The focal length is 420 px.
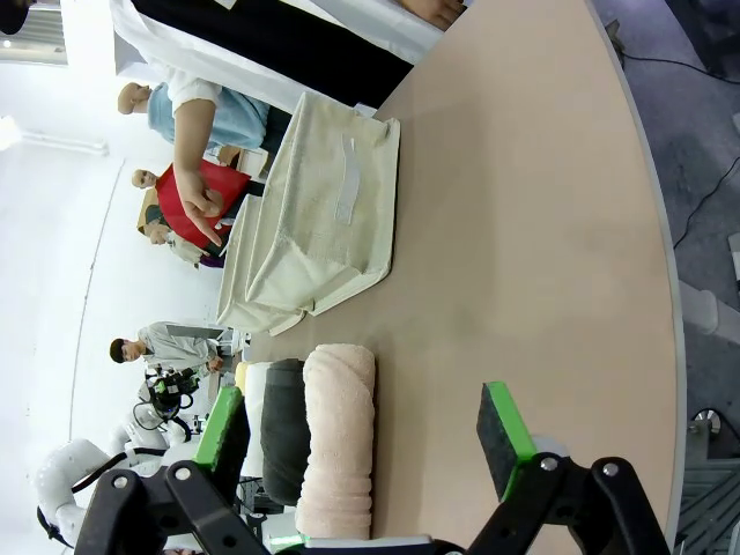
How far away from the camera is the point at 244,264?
70.4cm

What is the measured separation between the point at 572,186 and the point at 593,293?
0.074 m

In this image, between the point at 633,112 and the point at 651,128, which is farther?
the point at 651,128

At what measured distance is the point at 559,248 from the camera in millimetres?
256

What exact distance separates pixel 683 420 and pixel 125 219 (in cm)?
533.7

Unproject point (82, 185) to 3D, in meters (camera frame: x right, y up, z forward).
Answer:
(-3.461, 1.203, 4.147)

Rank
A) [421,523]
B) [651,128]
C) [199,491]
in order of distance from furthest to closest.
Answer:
[651,128] > [421,523] > [199,491]

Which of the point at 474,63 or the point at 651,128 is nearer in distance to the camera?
the point at 474,63

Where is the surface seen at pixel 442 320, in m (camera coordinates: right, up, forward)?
(0.062, -0.031, 0.362)

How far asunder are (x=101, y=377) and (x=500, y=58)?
5.236 m

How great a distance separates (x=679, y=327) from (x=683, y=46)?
4.324 feet

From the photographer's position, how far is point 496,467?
11.2 cm

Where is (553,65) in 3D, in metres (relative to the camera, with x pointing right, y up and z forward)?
(0.143, 0.173, 0.278)

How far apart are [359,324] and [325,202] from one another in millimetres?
160

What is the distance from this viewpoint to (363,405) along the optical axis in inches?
16.44

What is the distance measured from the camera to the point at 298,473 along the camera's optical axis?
528 mm

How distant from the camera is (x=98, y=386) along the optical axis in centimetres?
417.6

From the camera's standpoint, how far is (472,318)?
0.326 meters

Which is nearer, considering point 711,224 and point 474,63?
point 474,63

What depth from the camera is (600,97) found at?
0.768 feet

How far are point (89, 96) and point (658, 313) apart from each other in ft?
15.609

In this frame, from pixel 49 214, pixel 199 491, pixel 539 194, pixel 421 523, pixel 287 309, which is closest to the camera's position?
pixel 199 491

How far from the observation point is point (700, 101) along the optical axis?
2.796 feet
